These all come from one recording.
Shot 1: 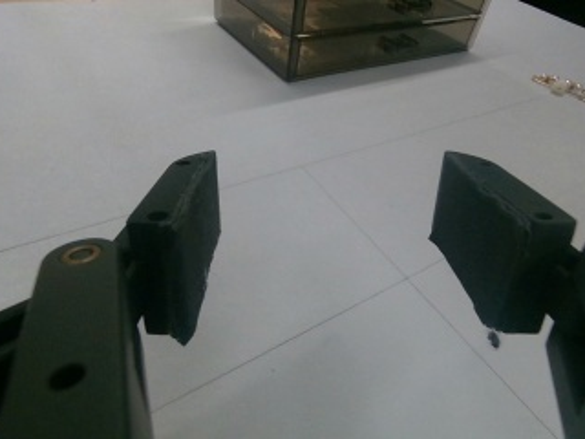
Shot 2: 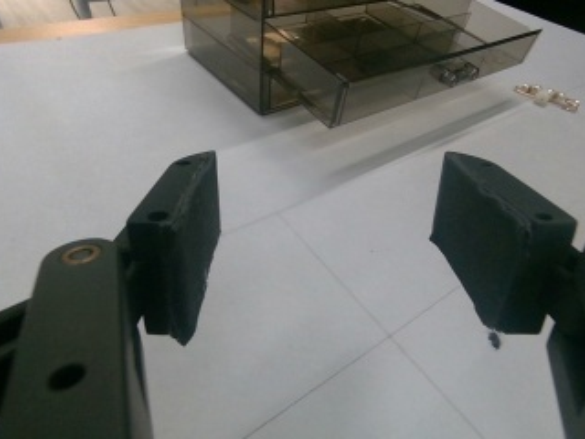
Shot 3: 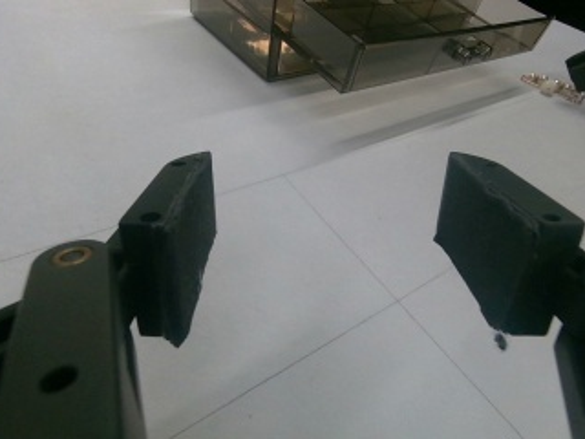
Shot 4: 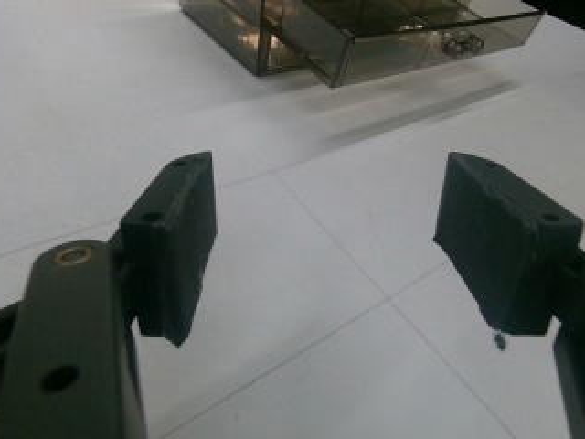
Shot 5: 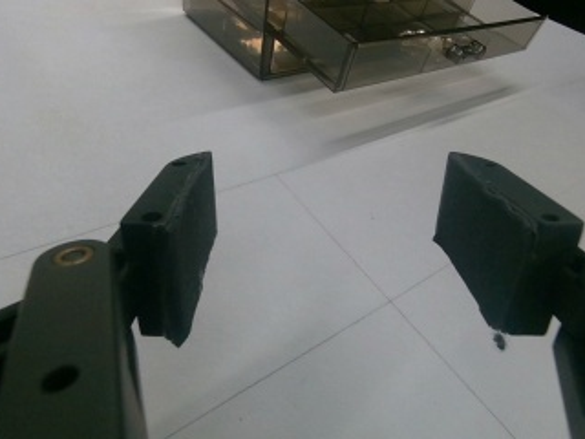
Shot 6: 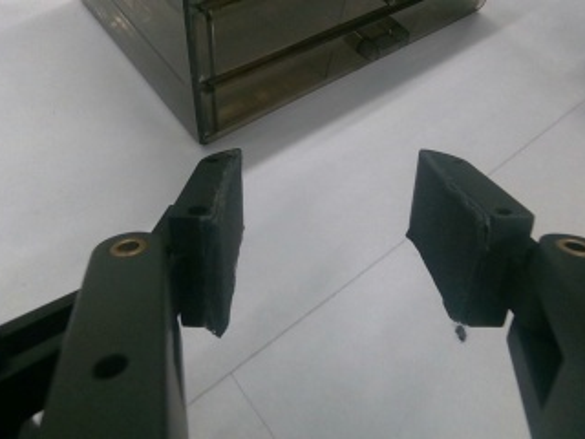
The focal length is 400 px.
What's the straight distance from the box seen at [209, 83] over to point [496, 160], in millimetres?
156
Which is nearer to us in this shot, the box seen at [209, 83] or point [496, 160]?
box seen at [209, 83]
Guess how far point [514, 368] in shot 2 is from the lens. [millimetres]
169
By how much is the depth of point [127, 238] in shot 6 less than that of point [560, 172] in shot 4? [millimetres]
181
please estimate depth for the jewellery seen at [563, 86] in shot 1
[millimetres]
369
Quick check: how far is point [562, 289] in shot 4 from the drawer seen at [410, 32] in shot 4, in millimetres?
200
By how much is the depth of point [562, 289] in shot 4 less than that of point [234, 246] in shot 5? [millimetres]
101
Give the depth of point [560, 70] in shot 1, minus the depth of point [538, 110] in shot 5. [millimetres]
81
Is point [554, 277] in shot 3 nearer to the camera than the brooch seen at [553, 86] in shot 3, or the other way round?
point [554, 277] in shot 3
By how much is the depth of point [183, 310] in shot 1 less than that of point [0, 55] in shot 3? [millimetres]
176
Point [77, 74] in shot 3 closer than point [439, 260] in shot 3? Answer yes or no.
no
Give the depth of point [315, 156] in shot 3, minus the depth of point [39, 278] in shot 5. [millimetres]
166
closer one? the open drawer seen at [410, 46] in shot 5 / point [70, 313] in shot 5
point [70, 313] in shot 5
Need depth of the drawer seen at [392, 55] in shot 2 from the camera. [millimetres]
330
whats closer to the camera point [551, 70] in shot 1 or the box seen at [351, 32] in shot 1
box seen at [351, 32] in shot 1
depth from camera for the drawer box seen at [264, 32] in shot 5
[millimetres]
263
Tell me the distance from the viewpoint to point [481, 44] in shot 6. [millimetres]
263
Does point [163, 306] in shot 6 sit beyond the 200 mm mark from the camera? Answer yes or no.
no
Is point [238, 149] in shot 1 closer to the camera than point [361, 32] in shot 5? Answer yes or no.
yes
